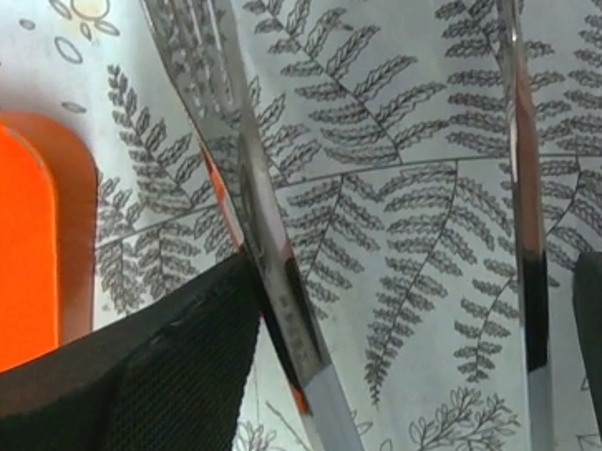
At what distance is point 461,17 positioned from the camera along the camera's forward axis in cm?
14.1

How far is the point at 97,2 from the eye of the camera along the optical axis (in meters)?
0.157

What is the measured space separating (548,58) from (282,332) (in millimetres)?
81

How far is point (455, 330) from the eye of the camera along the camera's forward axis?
0.155 metres

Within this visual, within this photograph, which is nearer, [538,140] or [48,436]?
[48,436]

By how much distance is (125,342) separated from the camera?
10.2 cm

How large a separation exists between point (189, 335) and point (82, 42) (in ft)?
0.265

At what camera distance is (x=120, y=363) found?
0.093m

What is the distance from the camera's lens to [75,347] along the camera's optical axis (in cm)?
10.2

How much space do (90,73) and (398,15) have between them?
0.220ft

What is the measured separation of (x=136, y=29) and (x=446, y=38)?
65 mm

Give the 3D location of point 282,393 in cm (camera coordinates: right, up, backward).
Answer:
(-0.3, -3.8, -16.7)

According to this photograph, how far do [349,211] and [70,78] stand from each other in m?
0.066

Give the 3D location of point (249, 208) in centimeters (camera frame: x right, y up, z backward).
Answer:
(-1.0, 0.4, -15.7)

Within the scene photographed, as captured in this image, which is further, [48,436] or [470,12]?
[470,12]

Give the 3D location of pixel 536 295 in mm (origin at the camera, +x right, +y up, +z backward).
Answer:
(51, -15, -149)

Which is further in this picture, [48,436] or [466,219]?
[466,219]

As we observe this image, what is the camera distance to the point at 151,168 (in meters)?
0.162

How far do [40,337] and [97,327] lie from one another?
0.042ft

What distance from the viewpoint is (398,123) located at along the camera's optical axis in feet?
0.487

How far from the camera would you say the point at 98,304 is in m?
0.172
